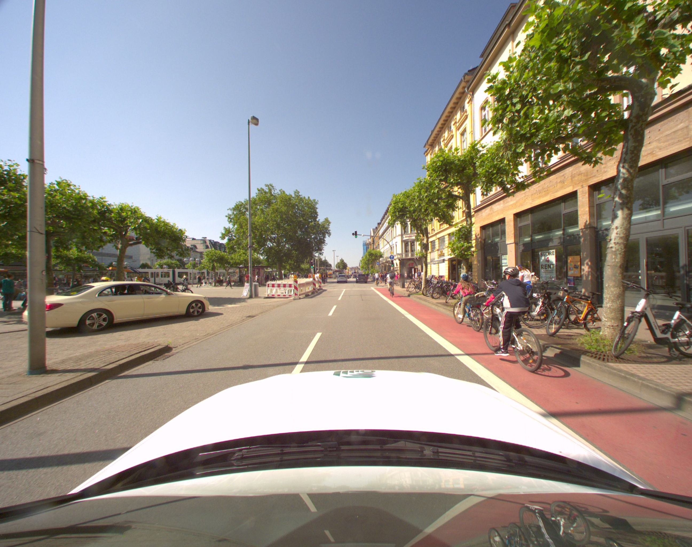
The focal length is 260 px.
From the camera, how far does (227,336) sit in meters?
6.74

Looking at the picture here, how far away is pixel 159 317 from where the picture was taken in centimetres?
1004

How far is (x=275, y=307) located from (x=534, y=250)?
13.6m

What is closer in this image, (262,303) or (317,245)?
(262,303)

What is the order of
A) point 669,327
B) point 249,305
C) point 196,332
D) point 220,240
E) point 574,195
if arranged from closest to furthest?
1. point 669,327
2. point 196,332
3. point 574,195
4. point 249,305
5. point 220,240

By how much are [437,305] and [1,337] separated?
13978 mm

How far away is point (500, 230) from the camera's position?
16.3 meters

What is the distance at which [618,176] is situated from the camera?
4.85 m

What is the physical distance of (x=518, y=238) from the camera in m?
14.5

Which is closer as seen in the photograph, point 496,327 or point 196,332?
point 496,327

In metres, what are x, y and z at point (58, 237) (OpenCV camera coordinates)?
(-19.35, -2.22, 17.13)

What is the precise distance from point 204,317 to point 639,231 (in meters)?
15.5

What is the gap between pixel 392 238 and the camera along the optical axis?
58.4 metres

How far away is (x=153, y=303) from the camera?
8.98m

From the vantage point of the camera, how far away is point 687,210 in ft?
23.9

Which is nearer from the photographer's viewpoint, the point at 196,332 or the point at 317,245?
the point at 196,332

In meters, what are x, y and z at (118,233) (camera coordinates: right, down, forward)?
(-13.51, -2.23, 15.04)

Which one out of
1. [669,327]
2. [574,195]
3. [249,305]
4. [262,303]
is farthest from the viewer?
[262,303]

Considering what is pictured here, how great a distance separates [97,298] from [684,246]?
56.1 feet

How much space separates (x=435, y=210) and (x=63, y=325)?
47.9 ft

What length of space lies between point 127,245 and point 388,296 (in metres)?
16.3

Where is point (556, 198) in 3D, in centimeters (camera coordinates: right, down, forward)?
(937, -330, 1182)

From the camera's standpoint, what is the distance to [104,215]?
45.9 feet
